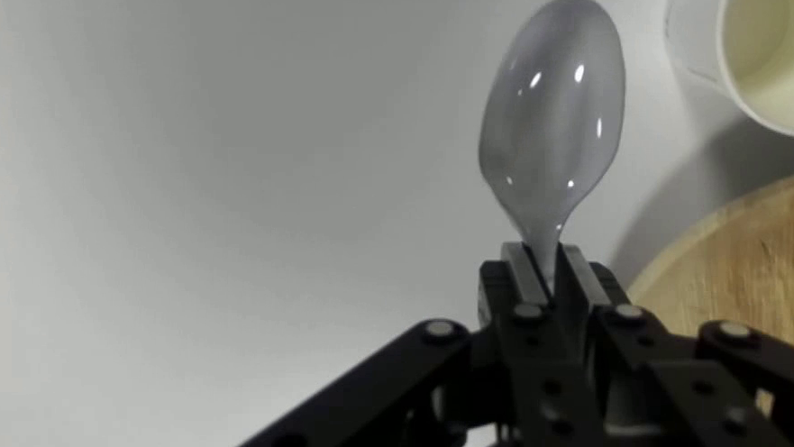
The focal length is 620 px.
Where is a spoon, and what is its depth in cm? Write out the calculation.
Pixel: (552, 120)
Edge pixels: (486, 104), (610, 162)
Size in the image = √((610 − 486)² + (162 − 104)²) = 137 px
True size ≈ 3.8 cm
Depth = focal length × true size / size in the image = 620 × 3.8 / 137 = 17.2 cm
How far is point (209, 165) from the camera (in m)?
0.309
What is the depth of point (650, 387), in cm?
10.2
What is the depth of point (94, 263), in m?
0.327
